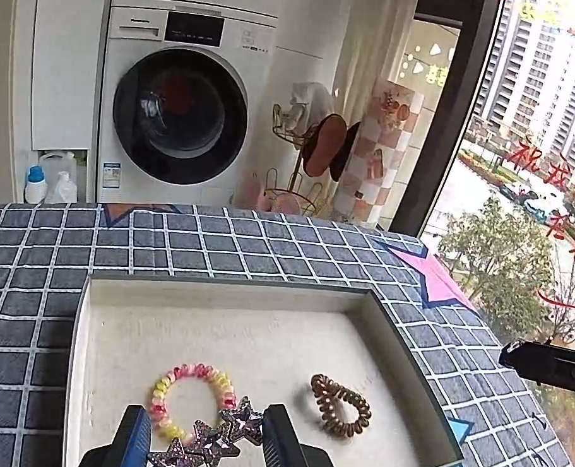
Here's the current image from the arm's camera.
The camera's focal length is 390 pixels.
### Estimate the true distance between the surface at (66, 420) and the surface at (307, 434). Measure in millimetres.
176

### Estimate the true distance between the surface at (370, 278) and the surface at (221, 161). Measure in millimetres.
922

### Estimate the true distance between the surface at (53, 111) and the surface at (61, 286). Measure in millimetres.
1186

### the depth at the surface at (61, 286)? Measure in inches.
12.9

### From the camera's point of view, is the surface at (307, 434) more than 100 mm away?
Yep.

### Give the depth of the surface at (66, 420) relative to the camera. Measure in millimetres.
185

